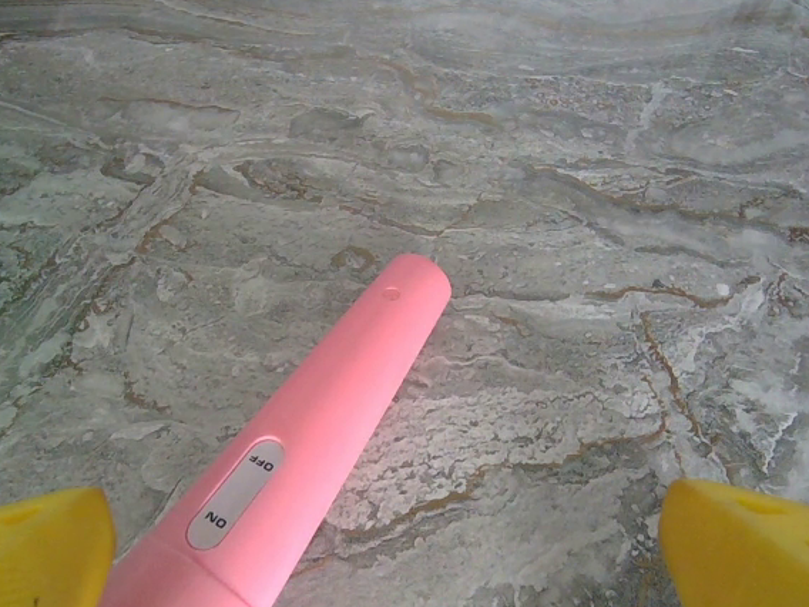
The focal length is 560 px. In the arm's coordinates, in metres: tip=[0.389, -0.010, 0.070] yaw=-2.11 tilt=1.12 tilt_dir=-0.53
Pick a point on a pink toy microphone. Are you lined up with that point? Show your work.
Pink toy microphone: pixel (204, 577)
Where the gripper would land if lowered straight down: (391, 581)
Error right in the image ≈ -0.031 m
Error up in the image ≈ -0.008 m
Image right, in the arm's axes = (cos(yaw), sin(yaw)) = (cos(-2.11), sin(-2.11)) = (-0.513, -0.858)
Image up, in the arm's axes = (-sin(yaw), cos(yaw)) = (0.858, -0.513)
Move = error right × image right + error up × image up = -0.031 × (-0.513, -0.858) + (-0.008) × (0.858, -0.513) = (0.009, 0.031) m
Target = tip + move = (0.389, -0.010) + (0.009, 0.031) = (0.398, 0.021) m
Length of the move = √(0.009² + 0.031²) = 0.032 m
Lined up (within 0.02 m)? 0.032 ≥ 0.02, so no
